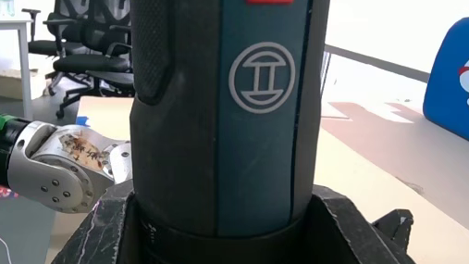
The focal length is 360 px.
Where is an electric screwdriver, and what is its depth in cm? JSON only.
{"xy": [230, 3], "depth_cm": 5.6}
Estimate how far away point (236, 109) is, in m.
0.060
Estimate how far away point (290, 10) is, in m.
0.058
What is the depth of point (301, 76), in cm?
6.2
